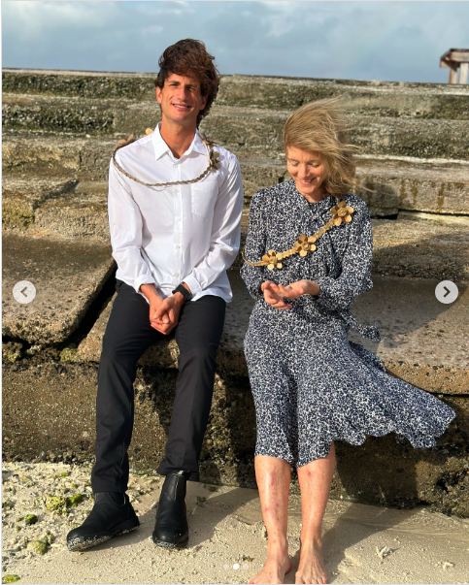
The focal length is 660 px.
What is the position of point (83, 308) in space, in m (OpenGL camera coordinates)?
(-0.65, -0.07, -2.86)

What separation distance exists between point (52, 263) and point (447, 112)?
3.32m

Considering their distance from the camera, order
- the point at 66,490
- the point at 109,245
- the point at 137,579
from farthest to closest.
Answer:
the point at 109,245 > the point at 66,490 > the point at 137,579

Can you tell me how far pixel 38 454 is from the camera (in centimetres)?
289

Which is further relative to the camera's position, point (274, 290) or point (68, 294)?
point (68, 294)

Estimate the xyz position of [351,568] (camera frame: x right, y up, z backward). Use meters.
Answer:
(0.39, -0.93, -2.23)

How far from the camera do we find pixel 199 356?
2426 mm

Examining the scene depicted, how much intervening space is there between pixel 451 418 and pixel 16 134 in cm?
386

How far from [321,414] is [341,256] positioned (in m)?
0.65

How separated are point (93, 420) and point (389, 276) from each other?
1.61m

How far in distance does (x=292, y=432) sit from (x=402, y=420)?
0.38 metres

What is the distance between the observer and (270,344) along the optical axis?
246 cm

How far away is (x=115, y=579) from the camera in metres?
2.16

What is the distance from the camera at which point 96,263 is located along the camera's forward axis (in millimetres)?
3279

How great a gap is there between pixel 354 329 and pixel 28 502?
145 cm

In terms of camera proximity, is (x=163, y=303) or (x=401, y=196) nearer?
(x=163, y=303)

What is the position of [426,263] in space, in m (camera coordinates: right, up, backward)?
(0.96, 0.15, -3.29)

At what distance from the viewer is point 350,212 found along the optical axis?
2.49 meters

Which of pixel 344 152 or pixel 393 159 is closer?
pixel 344 152

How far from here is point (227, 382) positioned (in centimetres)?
266

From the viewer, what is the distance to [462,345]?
105 inches

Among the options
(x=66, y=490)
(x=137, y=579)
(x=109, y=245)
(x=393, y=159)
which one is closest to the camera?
(x=137, y=579)

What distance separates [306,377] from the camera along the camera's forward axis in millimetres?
2330
